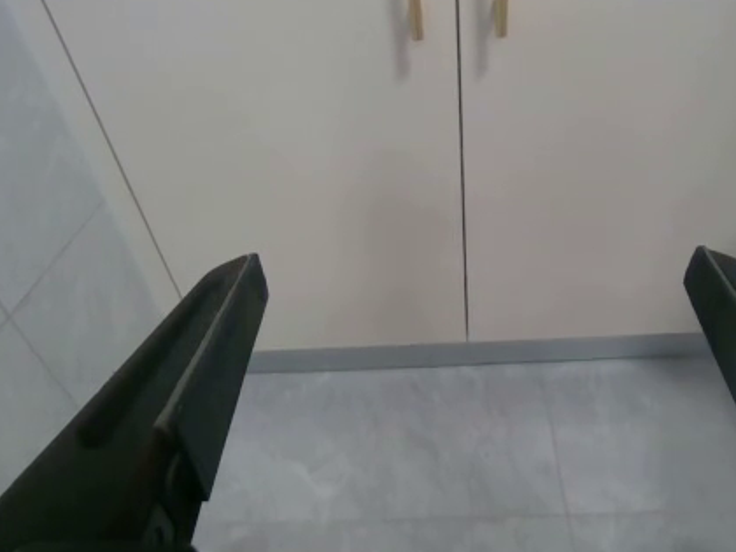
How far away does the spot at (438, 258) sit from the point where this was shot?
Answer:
713 millimetres or so.
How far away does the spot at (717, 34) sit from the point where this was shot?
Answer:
506 millimetres or so.
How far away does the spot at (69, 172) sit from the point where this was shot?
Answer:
635 millimetres or so.
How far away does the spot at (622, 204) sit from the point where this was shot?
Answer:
636 millimetres or so.
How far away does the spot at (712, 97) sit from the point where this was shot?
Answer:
545 millimetres or so.
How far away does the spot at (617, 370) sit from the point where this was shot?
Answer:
872 millimetres or so.
